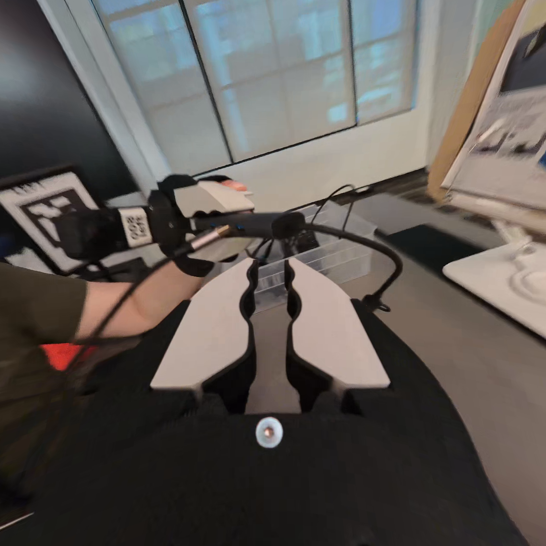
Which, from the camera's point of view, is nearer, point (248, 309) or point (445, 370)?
point (248, 309)

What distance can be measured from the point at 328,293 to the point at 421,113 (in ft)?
12.104

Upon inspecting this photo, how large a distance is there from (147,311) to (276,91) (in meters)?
2.867

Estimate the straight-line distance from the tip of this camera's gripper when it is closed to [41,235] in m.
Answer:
0.916

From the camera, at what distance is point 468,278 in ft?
1.229

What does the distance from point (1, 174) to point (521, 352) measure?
1.952m

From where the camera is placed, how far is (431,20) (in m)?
2.321

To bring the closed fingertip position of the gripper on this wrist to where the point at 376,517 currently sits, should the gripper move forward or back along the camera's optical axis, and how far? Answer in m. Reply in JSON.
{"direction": "back", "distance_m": 0.106}

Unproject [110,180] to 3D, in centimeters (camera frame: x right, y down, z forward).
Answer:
(-87.6, -49.8, 123.7)

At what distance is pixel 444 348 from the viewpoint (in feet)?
0.970

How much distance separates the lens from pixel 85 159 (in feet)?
3.850

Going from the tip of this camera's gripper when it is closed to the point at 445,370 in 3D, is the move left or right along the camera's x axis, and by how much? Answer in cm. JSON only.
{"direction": "right", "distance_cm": 20.7}

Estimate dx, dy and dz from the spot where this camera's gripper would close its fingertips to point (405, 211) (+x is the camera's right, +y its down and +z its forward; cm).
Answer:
(36.5, -16.2, 48.5)

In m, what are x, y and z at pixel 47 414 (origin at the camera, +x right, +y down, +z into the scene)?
(-0.323, 0.203, 0.328)

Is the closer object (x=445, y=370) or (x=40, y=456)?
(x=445, y=370)

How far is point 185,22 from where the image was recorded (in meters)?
2.080

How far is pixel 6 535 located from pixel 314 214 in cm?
65.3

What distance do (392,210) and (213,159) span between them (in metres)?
2.492

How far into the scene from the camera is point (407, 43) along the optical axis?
2.441m

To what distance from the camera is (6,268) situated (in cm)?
34.2

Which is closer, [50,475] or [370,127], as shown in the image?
[50,475]

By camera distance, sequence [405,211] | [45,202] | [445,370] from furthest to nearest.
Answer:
[45,202], [405,211], [445,370]

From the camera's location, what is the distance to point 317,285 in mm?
103

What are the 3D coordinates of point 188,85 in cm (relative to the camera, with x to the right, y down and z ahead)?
(-84.1, -187.9, 229.1)

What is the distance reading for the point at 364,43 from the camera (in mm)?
2382

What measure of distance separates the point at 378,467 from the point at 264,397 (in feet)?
0.946

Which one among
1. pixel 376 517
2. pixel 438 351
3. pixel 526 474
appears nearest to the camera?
pixel 376 517
